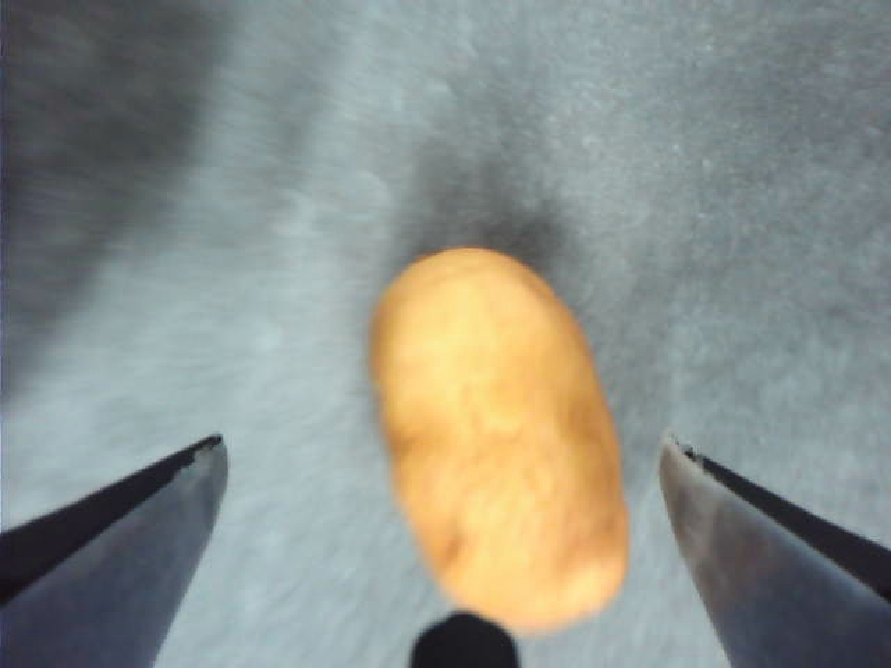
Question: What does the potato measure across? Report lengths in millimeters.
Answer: 53 millimeters

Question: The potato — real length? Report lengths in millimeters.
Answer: 93 millimeters

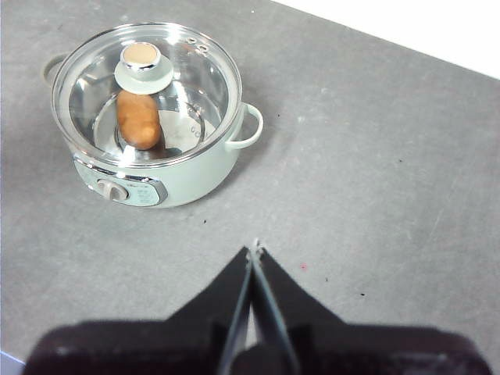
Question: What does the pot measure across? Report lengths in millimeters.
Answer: 236 millimeters

